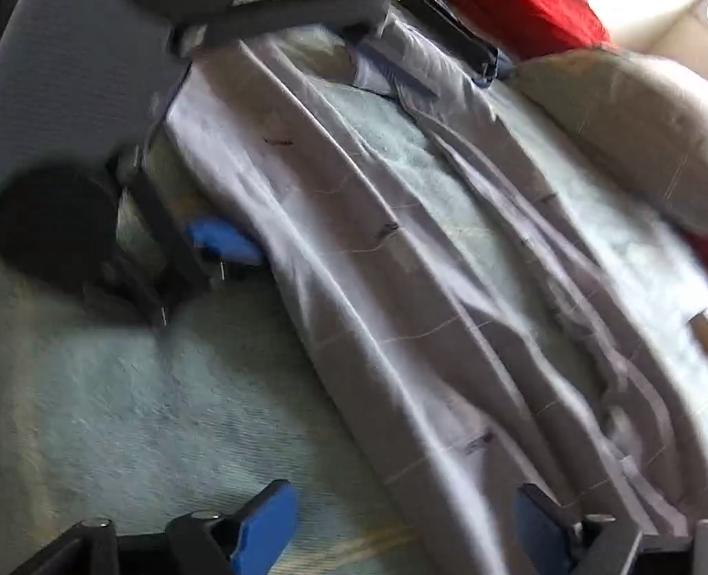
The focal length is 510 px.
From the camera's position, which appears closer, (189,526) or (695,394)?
(189,526)

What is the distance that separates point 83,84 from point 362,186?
0.171 m

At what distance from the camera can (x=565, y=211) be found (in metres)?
0.377

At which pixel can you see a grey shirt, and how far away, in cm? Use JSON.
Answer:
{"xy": [424, 286], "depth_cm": 24.2}

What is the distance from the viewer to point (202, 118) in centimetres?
26.8

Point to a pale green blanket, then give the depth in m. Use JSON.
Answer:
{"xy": [135, 410], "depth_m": 0.153}

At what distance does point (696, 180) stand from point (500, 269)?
468 millimetres

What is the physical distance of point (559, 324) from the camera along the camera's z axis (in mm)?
292

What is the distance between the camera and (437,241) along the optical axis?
0.289 metres

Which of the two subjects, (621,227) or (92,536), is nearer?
(92,536)

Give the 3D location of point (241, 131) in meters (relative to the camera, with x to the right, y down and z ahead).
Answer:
(-0.063, -0.089, 0.276)

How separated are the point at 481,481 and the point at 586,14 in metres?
1.251

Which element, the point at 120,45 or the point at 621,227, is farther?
the point at 621,227

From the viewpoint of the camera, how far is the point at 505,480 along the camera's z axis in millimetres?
191

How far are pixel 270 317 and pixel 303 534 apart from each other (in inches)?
3.36

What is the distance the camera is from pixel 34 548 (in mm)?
112

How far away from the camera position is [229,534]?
95 millimetres

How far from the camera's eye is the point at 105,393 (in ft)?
0.502

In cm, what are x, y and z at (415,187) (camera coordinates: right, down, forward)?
(3.8, -6.5, 32.5)
